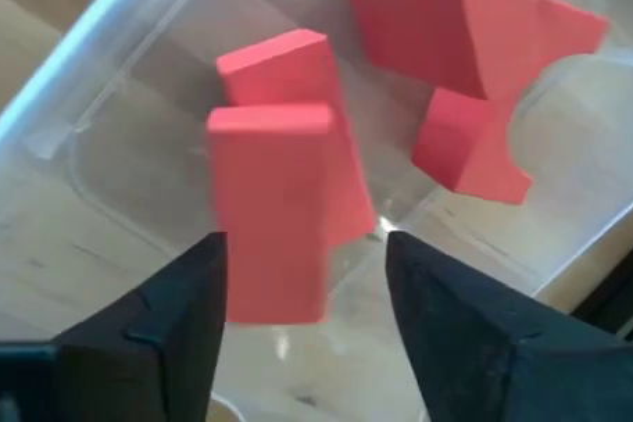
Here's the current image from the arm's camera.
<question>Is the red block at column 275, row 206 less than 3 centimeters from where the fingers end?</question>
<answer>Yes.</answer>
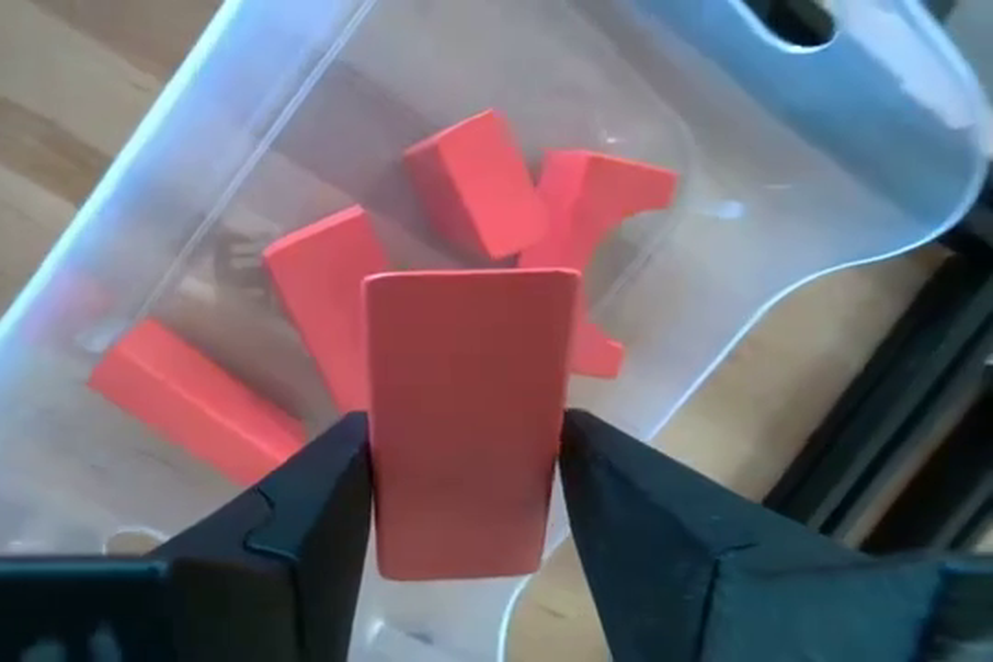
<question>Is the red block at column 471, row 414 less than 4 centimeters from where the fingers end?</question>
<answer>Yes.</answer>
